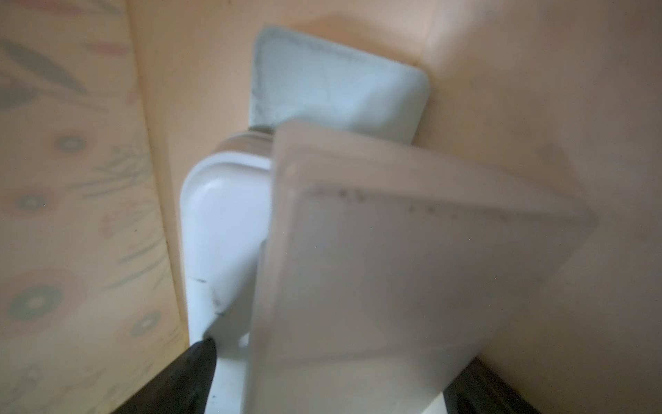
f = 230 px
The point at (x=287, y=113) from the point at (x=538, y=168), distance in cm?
7.7 centimetres
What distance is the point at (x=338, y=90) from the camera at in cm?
7.0 centimetres
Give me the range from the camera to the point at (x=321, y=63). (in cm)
6.7 centimetres
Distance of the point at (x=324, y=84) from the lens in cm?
7.0 centimetres
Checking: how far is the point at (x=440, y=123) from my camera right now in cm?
7.5 centimetres
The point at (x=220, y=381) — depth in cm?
10.0 centimetres
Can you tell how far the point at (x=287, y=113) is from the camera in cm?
7.3 centimetres
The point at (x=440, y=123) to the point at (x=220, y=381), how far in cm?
13.0 centimetres
